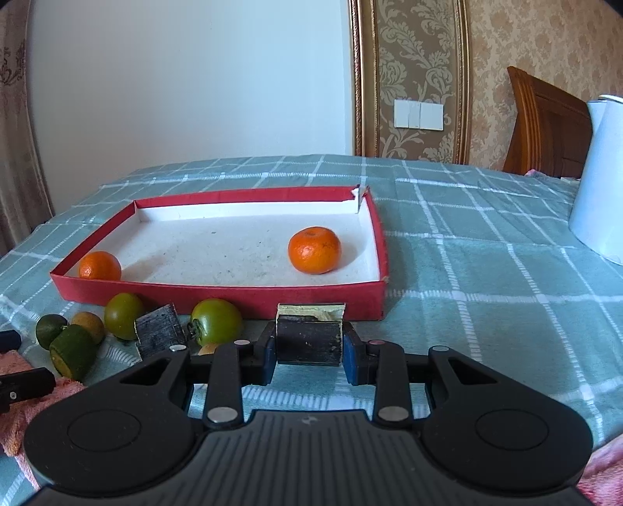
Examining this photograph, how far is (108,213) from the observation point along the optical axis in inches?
16.65

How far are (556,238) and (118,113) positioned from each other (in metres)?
1.199

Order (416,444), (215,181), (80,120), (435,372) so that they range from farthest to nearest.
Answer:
(80,120), (215,181), (435,372), (416,444)

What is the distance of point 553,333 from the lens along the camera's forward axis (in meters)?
0.167

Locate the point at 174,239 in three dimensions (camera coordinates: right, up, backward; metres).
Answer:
(-0.159, 0.024, -0.318)

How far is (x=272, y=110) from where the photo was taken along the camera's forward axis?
0.827m

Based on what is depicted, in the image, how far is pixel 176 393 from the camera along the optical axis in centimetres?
6.5

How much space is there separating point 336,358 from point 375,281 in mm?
72

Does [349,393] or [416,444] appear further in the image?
[349,393]

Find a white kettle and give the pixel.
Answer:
(601, 183)

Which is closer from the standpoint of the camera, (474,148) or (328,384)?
(328,384)

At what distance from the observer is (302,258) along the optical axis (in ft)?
0.785

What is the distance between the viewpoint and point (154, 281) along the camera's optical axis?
0.248 metres

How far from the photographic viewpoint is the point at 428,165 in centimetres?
56.5

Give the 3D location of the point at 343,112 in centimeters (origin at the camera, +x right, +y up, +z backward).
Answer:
(11.0, 47.5, -85.0)

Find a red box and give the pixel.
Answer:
(218, 294)

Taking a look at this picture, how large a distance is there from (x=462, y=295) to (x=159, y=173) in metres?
0.704

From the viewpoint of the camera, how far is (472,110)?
0.794 metres

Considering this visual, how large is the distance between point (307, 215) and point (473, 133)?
89.1cm
